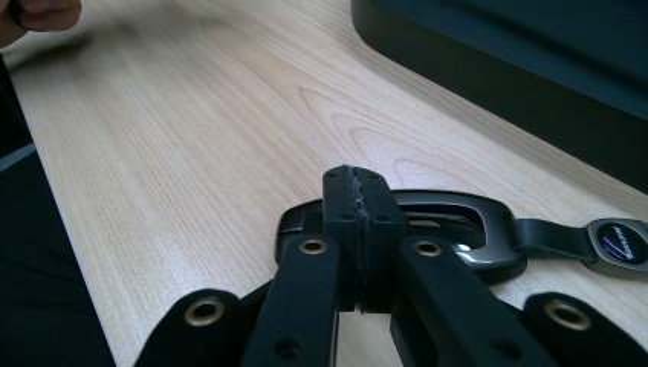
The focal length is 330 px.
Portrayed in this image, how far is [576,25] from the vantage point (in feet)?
0.64

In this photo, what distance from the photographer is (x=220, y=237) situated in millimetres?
145

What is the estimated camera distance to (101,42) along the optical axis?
0.839ft

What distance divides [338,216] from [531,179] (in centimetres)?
10.7

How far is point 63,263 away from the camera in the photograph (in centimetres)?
15.4

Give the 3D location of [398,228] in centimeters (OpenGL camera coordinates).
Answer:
(1.7, -1.1, -7.8)

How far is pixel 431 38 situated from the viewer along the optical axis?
0.17 meters

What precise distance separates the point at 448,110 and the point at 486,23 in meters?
0.08

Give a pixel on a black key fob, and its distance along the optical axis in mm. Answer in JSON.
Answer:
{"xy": [459, 222], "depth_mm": 108}

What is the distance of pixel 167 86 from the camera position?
0.21 metres

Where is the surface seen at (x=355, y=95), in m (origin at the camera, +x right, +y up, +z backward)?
(0.018, 0.049, -0.187)

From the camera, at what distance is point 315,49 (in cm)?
21.6

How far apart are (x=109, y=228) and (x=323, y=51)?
6.22 inches

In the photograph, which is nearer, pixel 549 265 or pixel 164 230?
pixel 549 265

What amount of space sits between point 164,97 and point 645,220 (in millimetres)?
247

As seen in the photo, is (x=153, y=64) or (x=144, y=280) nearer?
(x=144, y=280)

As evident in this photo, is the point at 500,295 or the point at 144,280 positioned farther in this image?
the point at 144,280

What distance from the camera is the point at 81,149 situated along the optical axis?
0.618ft
